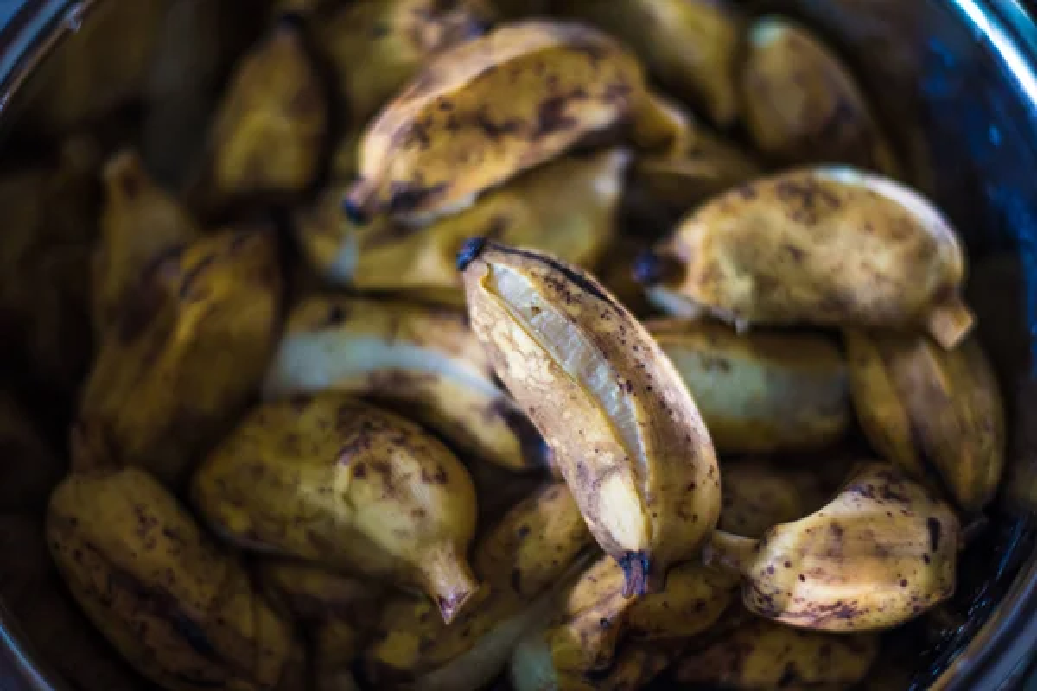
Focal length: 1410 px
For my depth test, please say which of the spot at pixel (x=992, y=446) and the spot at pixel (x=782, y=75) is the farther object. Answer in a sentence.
The spot at pixel (x=782, y=75) is the farther one.
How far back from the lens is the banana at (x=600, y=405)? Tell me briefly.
38.6cm from the camera.
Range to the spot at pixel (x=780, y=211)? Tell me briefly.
Looks like 45.4cm.
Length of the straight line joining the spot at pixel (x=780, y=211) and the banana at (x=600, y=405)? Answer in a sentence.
It comes to 10.9cm.
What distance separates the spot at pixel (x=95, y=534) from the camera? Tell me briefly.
43.2cm or so.
